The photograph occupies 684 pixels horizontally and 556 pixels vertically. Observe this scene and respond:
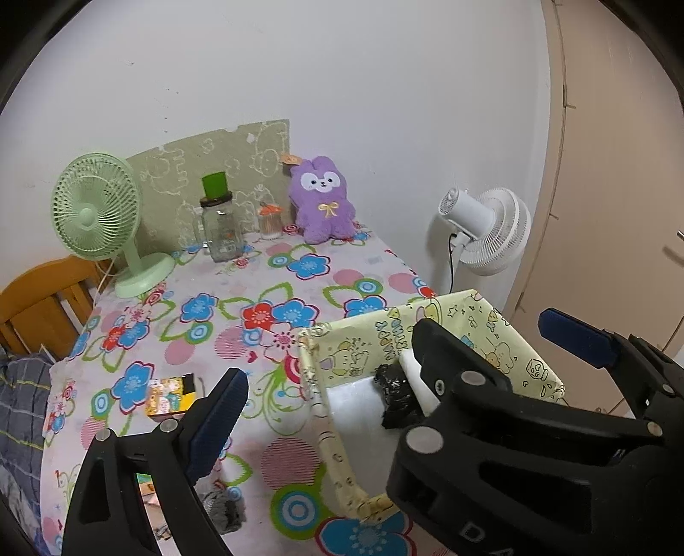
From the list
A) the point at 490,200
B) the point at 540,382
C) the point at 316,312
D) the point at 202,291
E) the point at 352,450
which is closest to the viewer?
the point at 540,382

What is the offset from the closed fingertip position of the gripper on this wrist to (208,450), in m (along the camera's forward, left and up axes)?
(-0.059, 0.047, -0.018)

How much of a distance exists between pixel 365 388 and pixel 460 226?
0.601m

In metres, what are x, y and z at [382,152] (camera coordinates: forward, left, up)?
(0.645, -0.104, 0.405)

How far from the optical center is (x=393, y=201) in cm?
74.6

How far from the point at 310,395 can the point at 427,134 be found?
0.778 meters

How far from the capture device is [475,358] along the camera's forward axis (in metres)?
0.076

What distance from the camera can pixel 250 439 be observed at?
0.234 m

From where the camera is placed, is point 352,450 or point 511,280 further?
point 511,280

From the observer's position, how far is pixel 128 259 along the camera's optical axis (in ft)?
1.455

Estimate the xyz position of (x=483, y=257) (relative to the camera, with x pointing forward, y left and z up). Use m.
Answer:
(0.673, -0.395, 0.118)

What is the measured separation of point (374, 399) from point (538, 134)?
1.231m

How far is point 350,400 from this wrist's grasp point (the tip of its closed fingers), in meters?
0.149

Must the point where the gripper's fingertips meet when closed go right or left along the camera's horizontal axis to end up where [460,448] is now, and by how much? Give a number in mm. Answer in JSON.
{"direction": "right", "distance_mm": 25}

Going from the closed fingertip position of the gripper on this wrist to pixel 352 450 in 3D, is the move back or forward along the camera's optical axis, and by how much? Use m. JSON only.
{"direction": "forward", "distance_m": 0.089}

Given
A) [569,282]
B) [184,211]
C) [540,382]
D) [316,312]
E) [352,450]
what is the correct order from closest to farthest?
[540,382] < [352,450] < [316,312] < [184,211] < [569,282]

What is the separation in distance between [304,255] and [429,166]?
50.4 cm

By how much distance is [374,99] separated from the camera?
0.545 meters

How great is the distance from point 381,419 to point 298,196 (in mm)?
495

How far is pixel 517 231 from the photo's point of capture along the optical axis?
581mm

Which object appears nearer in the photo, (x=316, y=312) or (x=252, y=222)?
(x=316, y=312)

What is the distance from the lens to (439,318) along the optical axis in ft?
0.864

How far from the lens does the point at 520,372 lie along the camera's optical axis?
0.202 metres

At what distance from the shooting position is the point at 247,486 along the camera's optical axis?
0.630 ft

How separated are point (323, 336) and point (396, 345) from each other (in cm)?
8.1

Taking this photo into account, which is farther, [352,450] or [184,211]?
[184,211]

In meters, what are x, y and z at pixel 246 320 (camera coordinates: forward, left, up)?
(0.379, 0.148, -0.033)
